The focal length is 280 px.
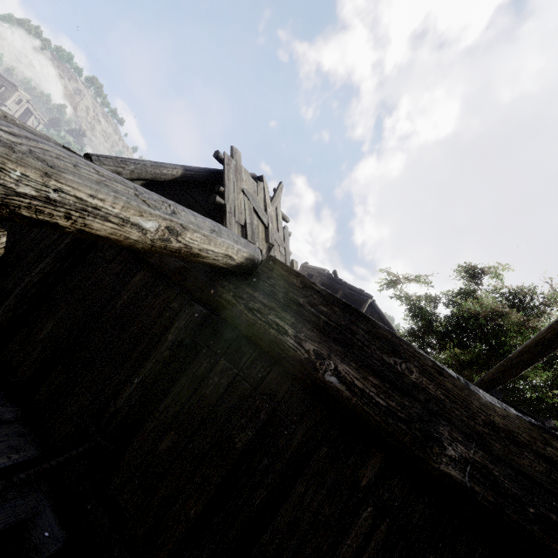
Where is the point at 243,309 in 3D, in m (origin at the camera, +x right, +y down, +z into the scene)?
(-0.35, 0.30, 2.76)

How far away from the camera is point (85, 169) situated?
1423 mm

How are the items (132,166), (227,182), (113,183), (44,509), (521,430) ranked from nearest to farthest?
(113,183) → (521,430) → (44,509) → (132,166) → (227,182)

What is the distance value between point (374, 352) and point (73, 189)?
7.93ft

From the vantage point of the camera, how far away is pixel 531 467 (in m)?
1.95

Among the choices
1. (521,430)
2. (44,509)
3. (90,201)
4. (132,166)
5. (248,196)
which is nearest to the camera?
(90,201)

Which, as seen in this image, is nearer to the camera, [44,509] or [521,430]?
[521,430]

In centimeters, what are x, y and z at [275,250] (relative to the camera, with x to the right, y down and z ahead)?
(-10, -89, 880)

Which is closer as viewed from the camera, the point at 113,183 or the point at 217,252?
the point at 113,183

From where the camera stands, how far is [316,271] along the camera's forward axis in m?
25.8

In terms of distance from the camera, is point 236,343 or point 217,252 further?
point 236,343

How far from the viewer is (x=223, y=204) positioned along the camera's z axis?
279 inches

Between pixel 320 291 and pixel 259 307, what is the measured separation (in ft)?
2.05

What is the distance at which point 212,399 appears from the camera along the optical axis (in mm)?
2643

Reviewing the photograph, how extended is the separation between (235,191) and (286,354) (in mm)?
6078

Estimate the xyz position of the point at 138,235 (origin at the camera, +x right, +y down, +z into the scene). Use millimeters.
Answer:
(-888, -272, 1760)

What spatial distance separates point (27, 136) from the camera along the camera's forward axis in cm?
121

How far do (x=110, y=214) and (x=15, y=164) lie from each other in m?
0.44

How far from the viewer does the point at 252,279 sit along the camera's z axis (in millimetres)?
2957

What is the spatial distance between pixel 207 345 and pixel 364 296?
22065 mm

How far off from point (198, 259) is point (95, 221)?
0.97m

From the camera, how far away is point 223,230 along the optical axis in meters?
2.59

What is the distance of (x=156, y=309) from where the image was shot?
316cm
